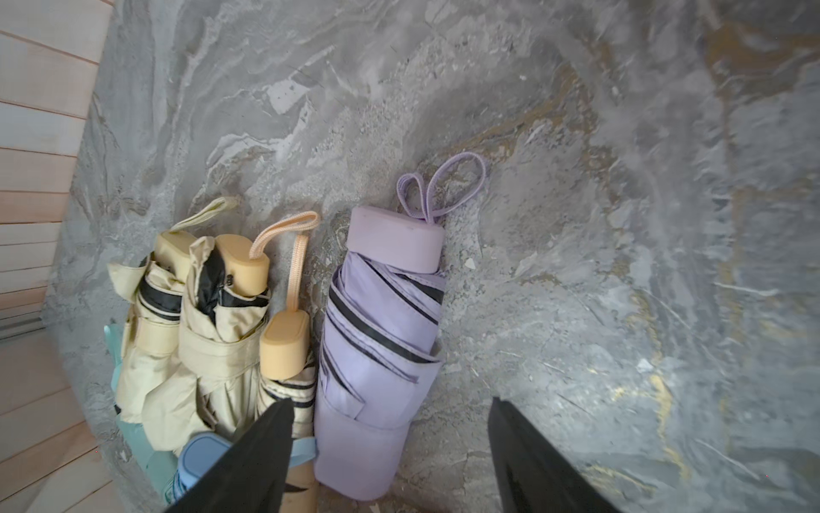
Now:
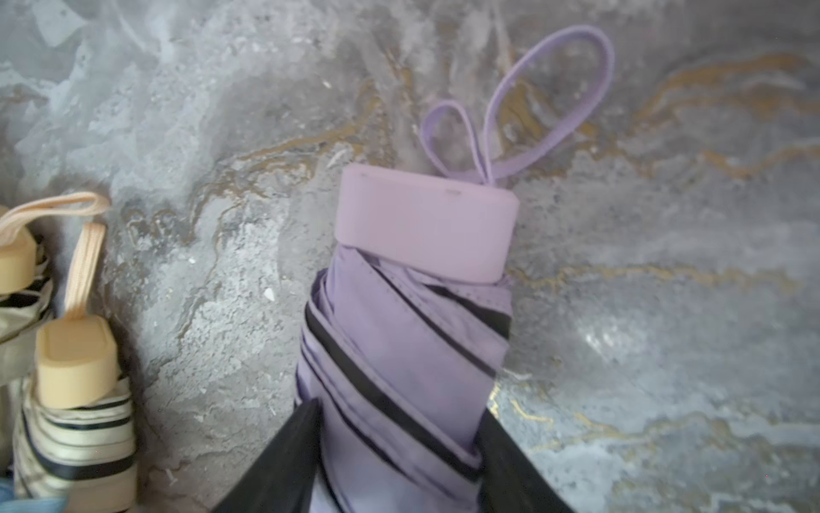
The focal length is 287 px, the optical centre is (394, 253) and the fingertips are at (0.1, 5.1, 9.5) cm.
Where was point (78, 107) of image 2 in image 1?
[299, 151]
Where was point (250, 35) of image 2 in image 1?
[449, 60]
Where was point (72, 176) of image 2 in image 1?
[290, 204]
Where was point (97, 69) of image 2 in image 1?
[316, 119]
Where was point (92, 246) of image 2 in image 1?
[299, 256]
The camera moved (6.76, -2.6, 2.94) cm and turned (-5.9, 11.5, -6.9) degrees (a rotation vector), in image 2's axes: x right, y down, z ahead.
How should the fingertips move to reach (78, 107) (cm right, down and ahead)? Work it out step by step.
Match in image 1: (299, 151)
Lens distortion: small
Corrected for the turn = (299, 151) rotated by (5.9, -11.5, 6.9) degrees = (240, 89)
Parallax in x = 240 - 78 = 162 px
Pixels from centre = 240 - 394 = -154 px
Depth = (focal length * move right - pixels from centre * move ahead) / parallax = (287 * 6.76 - (-154) * 2.94) / 162 = (1940.12 - (-452.76)) / 162 = 2392.88 / 162 = 14.8 cm
Right of the camera ~ -16.3 cm
Down from the camera ~ -7.0 cm
From the fingertips = (right, down, depth) - fingertips = (-16.3, -7.0, 14.8) - (0.1, 5.1, 9.5) = (-16.4, -12.1, 5.3) cm
Between the fingers? no
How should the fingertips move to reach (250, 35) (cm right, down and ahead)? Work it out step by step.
Match in image 1: (449, 60)
Lens distortion: small
Corrected for the turn = (449, 60) rotated by (5.9, -11.5, 6.9) degrees = (418, 25)
Parallax in x = 418 - 250 = 168 px
Pixels from centre = 418 - 394 = 24 px
Depth = (focal length * move right - pixels from centre * move ahead) / parallax = (287 * 6.76 - 24 * 2.94) / 168 = (1940.12 - 70.56) / 168 = 1869.56 / 168 = 11.1 cm
Right of the camera ~ -5.6 cm
Down from the camera ~ -7.9 cm
From the fingertips = (right, down, depth) - fingertips = (-5.6, -7.9, 11.1) - (0.1, 5.1, 9.5) = (-5.7, -13.0, 1.6) cm
Between the fingers? no
